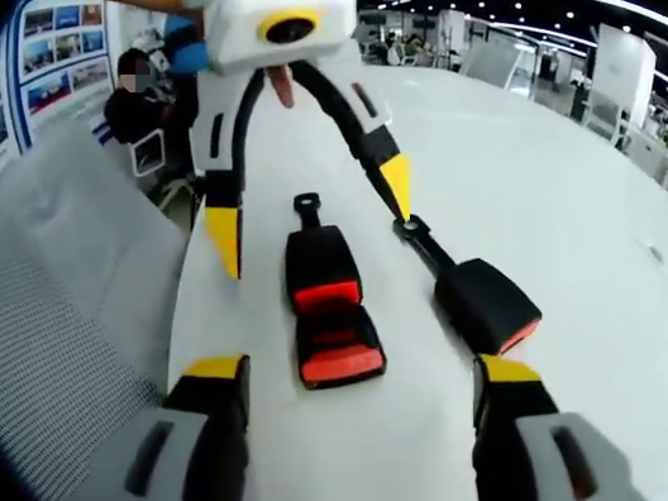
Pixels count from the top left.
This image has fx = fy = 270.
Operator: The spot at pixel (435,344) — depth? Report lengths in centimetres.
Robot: 16.9
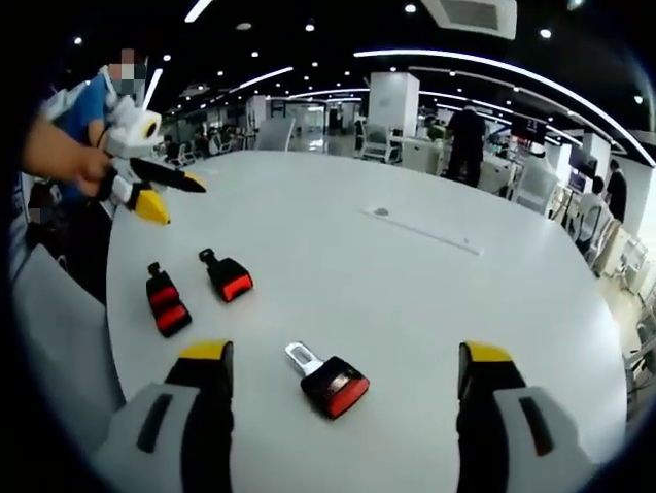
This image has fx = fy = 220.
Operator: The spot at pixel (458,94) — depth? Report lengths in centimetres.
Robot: 389.2
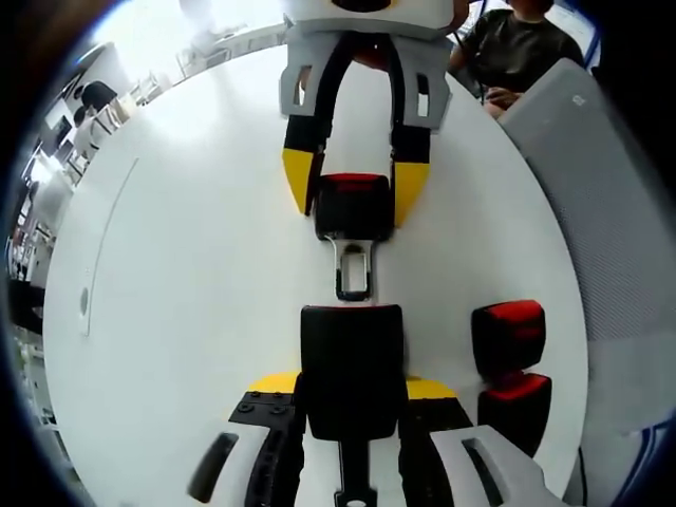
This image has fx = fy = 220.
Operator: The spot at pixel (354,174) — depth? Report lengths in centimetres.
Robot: 14.3
